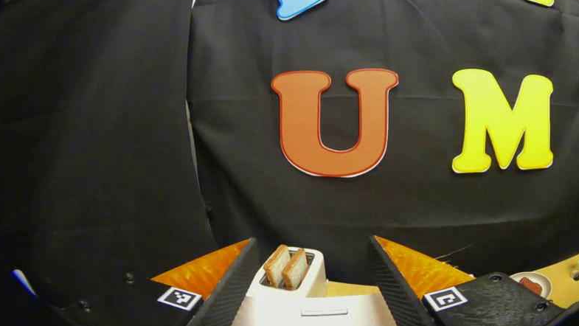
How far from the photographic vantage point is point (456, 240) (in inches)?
18.80

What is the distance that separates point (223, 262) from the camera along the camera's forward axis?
0.384ft

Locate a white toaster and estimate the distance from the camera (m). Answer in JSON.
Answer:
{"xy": [314, 277], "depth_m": 0.405}

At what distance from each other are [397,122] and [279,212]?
1.324ft

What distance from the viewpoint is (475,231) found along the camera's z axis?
45.4 centimetres

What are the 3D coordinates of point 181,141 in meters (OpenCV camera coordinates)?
(-0.303, -0.061, 0.607)

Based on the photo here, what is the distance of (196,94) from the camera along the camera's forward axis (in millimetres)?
620

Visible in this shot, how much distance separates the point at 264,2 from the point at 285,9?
8.6cm

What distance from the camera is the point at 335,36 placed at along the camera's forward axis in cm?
49.4

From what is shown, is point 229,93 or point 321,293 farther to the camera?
point 229,93

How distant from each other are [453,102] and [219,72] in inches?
24.33

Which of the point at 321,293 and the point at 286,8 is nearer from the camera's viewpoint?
the point at 321,293

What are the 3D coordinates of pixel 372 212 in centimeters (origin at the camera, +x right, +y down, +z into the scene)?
(20.2, 14.3, 54.8)

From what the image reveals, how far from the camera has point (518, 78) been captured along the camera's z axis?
13.16 inches

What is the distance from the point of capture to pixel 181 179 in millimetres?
617

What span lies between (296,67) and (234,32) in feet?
0.773

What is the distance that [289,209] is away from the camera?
62.2 centimetres

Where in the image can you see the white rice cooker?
(308, 320)
